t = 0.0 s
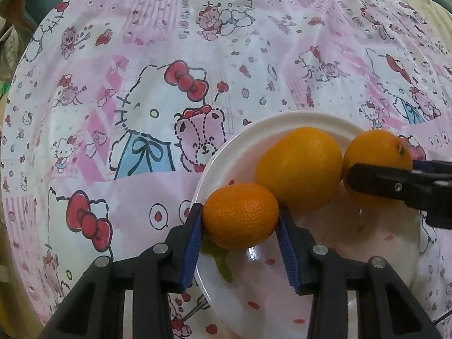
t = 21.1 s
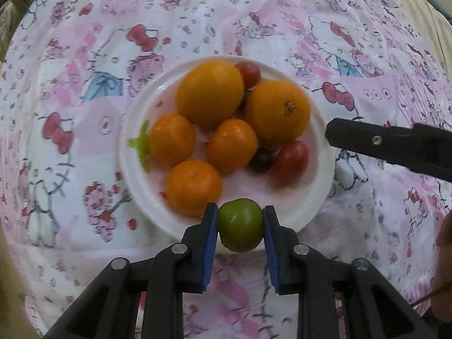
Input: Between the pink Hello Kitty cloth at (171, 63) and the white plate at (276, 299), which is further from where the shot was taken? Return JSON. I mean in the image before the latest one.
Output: {"answer": "pink Hello Kitty cloth"}
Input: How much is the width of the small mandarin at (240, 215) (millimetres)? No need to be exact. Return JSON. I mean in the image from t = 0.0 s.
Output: {"answer_mm": 41}
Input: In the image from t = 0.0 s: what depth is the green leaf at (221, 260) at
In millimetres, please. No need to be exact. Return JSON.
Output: {"answer_mm": 123}
